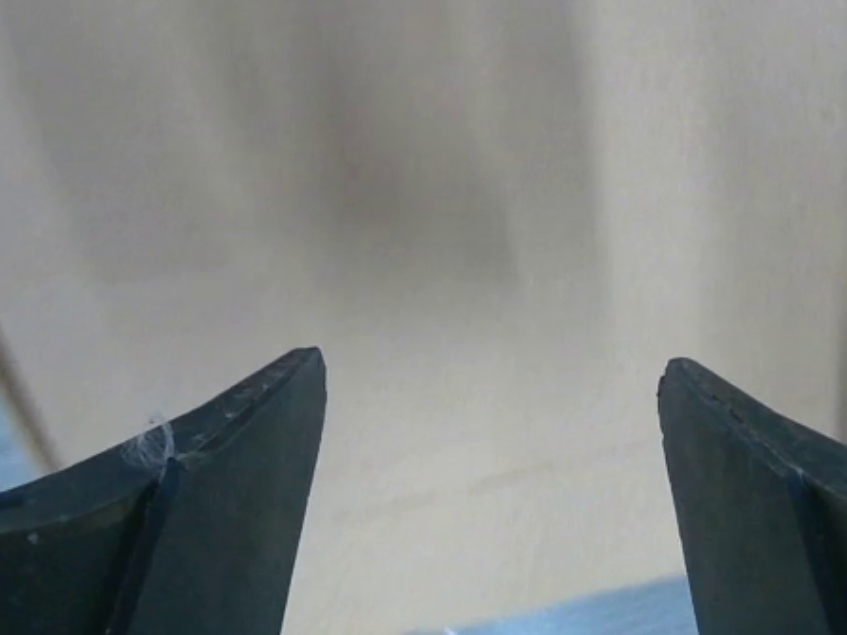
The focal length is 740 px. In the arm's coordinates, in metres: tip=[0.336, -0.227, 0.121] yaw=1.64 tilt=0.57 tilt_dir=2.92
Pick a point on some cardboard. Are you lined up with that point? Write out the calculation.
Cardboard: pixel (501, 112)
Where the gripper would land: (449, 269)
Offset right in the image ~ 0.015 m
Offset up in the image ~ 0.041 m
Image right, in the arm's axes = (cos(yaw), sin(yaw)) = (cos(1.64), sin(1.64)) = (-0.069, 0.998)
Image up, in the arm's axes = (-sin(yaw), cos(yaw)) = (-0.998, -0.069)
Move = offset right * image right + offset up * image up = 0.015 * (-0.069, 0.998) + 0.041 * (-0.998, -0.069) = (-0.042, 0.012) m
New position = tip + move = (0.336, -0.227) + (-0.042, 0.012) = (0.294, -0.215) m
Length of the move = sqrt((-0.042)**2 + 0.012**2) = 0.044 m
Lined up (within 0.02 m)? 0.044 >= 0.02, so no
